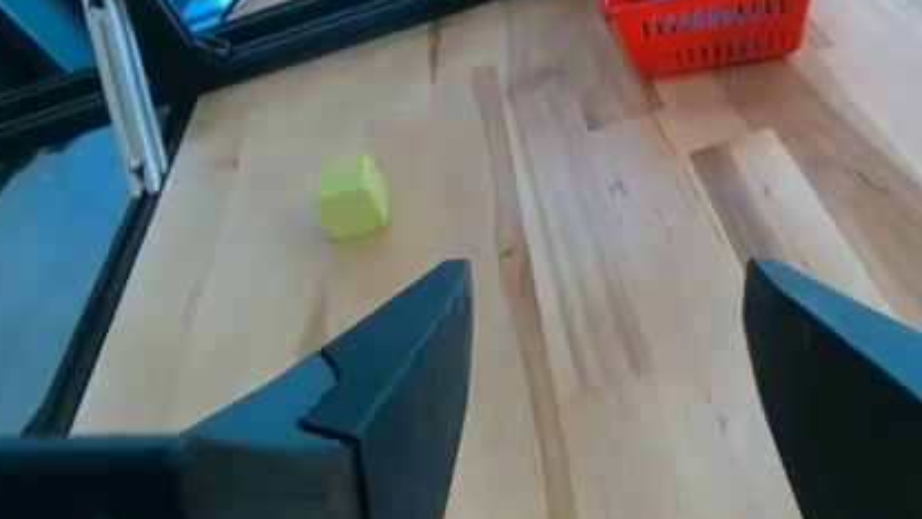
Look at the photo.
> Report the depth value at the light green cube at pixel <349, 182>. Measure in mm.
around 361 mm
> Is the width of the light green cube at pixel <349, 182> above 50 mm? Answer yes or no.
no
